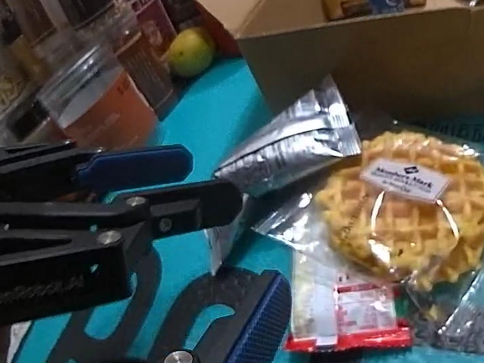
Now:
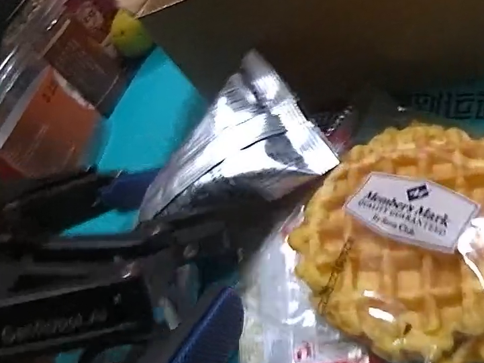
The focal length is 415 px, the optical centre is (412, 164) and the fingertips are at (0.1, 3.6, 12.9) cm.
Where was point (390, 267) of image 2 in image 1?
[391, 213]
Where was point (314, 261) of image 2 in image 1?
[338, 209]
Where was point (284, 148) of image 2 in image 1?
[328, 140]
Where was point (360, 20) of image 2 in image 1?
[399, 63]
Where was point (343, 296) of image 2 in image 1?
[359, 230]
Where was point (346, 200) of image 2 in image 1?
[360, 172]
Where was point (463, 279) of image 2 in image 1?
[438, 221]
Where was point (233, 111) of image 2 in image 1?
[301, 114]
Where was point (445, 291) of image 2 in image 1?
[426, 228]
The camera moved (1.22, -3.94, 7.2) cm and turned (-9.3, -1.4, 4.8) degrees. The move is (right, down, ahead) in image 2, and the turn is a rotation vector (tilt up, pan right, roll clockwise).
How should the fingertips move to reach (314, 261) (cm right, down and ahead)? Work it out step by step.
In image 1: (338, 209)
Lens distortion: small
Without the rotation = (338, 209) rotated by (9.3, 1.4, -4.8) degrees = (350, 147)
Disparity in y = 147 - 261 = -114 px
Pixels from centre = 147 - 164 = -17 px
Depth = (focal length * move down - pixels from centre * move ahead) / disparity = (415 * (-3.94) - (-17) * 7.2) / (-114) = (-1635.1 - (-122.4)) / (-114) = -1512.7 / (-114) = 13.3 cm
Right of the camera ~ -3.3 cm
Down from the camera ~ 3.2 cm
From the fingertips = (right, down, depth) - fingertips = (-3.3, 3.2, 13.3) - (0.1, 3.6, 12.9) = (-3.4, -0.4, 0.4) cm
Would closing now pinch that exact spot? maybe
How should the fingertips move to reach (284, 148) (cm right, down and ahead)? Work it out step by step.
In image 1: (328, 140)
Lens distortion: small
Without the rotation = (328, 140) rotated by (9.3, 1.4, -4.8) degrees = (332, 78)
Disparity in y = 78 - 148 = -70 px
Pixels from centre = 78 - 164 = -86 px
Depth = (focal length * move down - pixels from centre * move ahead) / disparity = (415 * (-3.94) - (-86) * 7.2) / (-70) = (-1635.1 - (-619.2)) / (-70) = -1015.9 / (-70) = 14.5 cm
Right of the camera ~ -4.7 cm
Down from the camera ~ -0.6 cm
From the fingertips = (right, down, depth) - fingertips = (-4.7, -0.6, 14.5) - (0.1, 3.6, 12.9) = (-4.8, -4.2, 1.6) cm
Would closing now pinch that exact spot? no
